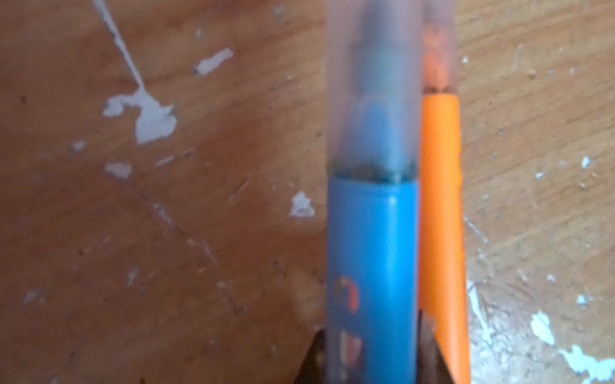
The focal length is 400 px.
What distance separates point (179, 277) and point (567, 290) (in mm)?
112

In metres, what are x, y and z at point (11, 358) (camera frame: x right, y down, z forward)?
(-0.067, 0.034, 0.112)

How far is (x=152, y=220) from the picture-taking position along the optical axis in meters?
0.111

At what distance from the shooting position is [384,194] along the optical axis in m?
0.062

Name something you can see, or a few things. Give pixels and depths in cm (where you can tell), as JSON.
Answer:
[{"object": "orange pen", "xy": [441, 209], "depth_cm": 10.1}, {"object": "blue pen", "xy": [372, 246]}]

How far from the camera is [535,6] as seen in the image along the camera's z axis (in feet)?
0.368

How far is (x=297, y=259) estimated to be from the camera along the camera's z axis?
114 millimetres

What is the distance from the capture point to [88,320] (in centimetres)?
11.3

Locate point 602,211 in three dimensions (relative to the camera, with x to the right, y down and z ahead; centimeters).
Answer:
(9.4, 0.6, 11.9)

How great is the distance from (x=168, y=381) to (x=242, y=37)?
8.4 cm

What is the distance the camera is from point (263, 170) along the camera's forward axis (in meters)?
0.112

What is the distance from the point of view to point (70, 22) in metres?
0.106

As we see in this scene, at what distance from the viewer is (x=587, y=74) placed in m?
0.115

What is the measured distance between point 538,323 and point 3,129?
15.2 centimetres

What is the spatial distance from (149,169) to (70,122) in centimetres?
2.1
